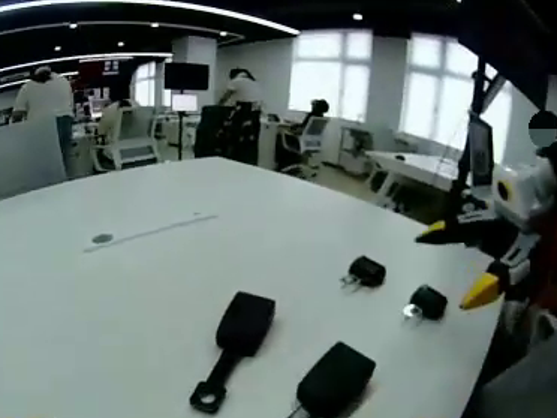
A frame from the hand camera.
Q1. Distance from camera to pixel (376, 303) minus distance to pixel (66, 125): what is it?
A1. -5.8 ft.

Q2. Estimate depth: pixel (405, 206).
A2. 7.9 ft.

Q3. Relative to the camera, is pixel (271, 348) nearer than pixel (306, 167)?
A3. Yep.

